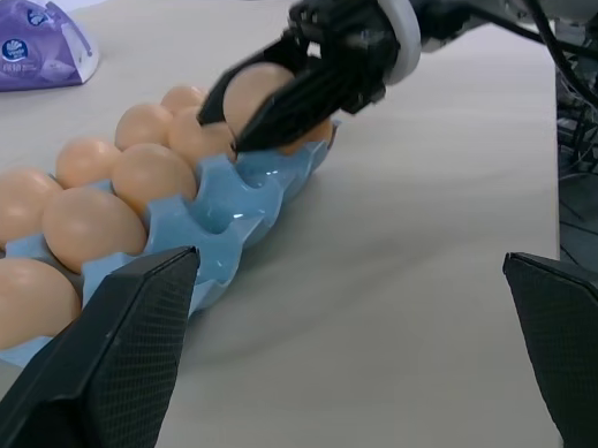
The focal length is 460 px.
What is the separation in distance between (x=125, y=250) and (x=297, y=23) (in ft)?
0.51

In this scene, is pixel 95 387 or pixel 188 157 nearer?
pixel 95 387

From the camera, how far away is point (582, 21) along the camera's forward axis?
261 millimetres

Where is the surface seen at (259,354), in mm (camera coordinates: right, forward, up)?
(-17, 204, -59)

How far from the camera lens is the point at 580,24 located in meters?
0.27

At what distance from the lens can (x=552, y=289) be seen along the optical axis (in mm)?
80

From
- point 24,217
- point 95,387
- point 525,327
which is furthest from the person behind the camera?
point 24,217

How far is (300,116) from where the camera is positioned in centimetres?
23.6

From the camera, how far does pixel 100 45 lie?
608mm

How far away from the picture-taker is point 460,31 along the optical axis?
275 millimetres

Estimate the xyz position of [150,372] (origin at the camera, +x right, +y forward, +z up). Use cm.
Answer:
(-2.4, 7.4, -2.4)

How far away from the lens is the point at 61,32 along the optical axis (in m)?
0.46

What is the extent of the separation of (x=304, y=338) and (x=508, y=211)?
15.1 centimetres

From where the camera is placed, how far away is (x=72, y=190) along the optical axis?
0.663 feet

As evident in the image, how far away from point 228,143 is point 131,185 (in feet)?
0.19

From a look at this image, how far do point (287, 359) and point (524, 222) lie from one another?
0.16 metres

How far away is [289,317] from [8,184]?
0.14 meters

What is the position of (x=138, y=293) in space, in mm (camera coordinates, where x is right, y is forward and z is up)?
(-25, 72, -11)

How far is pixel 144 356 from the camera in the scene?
0.07 metres

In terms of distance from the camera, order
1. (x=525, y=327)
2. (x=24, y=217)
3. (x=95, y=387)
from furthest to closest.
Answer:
(x=24, y=217) > (x=525, y=327) > (x=95, y=387)

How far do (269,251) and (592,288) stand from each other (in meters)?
0.20

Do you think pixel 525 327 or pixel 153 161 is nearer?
pixel 525 327

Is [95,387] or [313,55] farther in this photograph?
[313,55]
